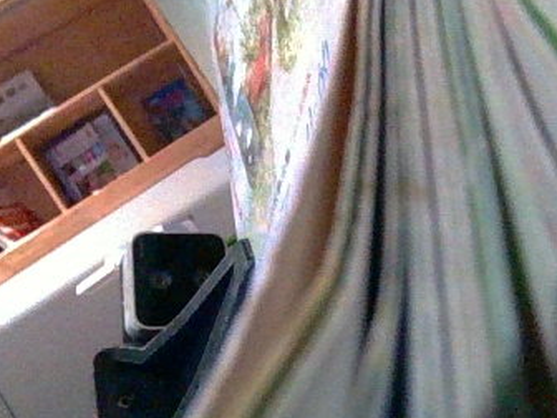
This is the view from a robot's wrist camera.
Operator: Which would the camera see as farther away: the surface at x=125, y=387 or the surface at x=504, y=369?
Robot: The surface at x=125, y=387.
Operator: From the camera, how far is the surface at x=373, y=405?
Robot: Approximately 7.2 centimeters.
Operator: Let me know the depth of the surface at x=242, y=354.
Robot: Approximately 7.0 centimeters.
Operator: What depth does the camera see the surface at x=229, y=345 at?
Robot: Approximately 7.5 centimeters.
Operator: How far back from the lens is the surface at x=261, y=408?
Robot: Approximately 6.7 centimeters.
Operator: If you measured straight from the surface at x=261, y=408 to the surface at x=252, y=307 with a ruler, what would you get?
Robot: Approximately 1.1 centimeters.
